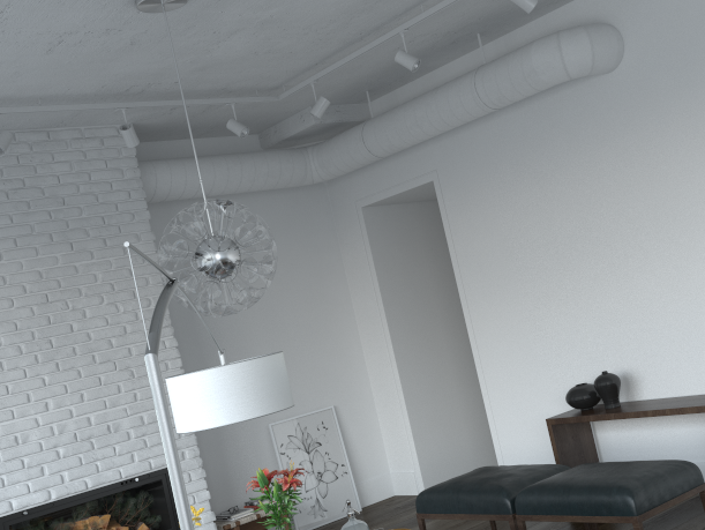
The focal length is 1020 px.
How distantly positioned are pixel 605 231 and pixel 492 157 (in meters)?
1.11

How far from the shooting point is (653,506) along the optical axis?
4883mm

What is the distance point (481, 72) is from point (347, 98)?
5.15 feet

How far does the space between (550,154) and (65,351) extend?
136 inches

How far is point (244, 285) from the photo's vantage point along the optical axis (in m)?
5.06

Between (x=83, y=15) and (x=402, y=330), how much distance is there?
4.39m

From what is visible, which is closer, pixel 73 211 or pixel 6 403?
pixel 6 403

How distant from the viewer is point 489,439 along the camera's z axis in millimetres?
8970

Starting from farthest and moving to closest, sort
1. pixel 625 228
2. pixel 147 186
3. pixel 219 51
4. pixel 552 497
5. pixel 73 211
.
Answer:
1. pixel 147 186
2. pixel 73 211
3. pixel 625 228
4. pixel 219 51
5. pixel 552 497

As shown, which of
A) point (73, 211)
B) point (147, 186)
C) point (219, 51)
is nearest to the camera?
point (219, 51)

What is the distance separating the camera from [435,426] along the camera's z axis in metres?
8.64

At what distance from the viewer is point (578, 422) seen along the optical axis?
21.1 ft

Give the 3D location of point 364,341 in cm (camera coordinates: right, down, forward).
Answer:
(10, 65, 881)

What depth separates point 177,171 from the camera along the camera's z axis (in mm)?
7551

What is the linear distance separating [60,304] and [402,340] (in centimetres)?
297

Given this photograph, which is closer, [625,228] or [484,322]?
[625,228]

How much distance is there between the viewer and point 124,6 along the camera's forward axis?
16.2ft

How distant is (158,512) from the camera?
691 centimetres

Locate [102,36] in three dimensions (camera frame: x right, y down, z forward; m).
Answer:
(-1.28, -1.17, 5.31)

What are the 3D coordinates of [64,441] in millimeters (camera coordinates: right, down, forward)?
(-1822, 1118, 6608)

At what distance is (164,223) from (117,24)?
115 inches

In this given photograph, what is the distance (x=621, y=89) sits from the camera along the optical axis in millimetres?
6324

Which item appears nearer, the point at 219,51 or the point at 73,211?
the point at 219,51
